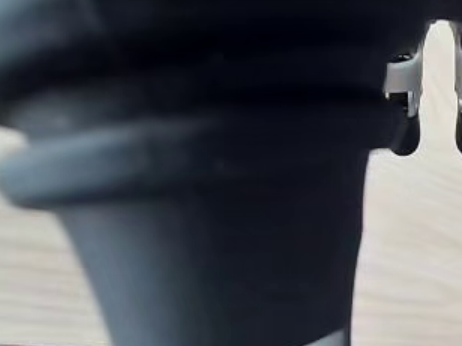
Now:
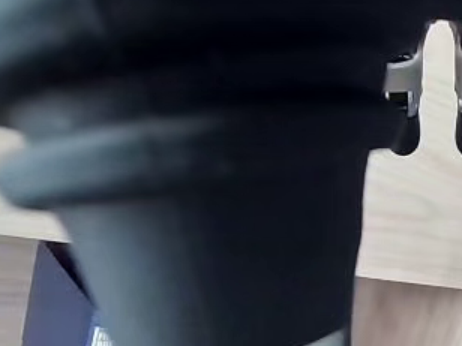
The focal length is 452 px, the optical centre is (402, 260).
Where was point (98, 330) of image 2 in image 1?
out of view
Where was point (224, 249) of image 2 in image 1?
on the gripper
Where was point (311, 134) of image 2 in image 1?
on the gripper
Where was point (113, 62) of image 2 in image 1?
on the gripper
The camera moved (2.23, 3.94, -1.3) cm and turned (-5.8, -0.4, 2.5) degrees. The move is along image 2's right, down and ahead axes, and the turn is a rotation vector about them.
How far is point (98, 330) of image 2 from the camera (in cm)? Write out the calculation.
Same point in image 1: out of view, so can't triangulate
Depth by eye ≈ 42.6 cm
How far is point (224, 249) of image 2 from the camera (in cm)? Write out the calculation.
Same point in image 1: it moves with the camera, so can't triangulate
Depth by eye ≈ 5.1 cm
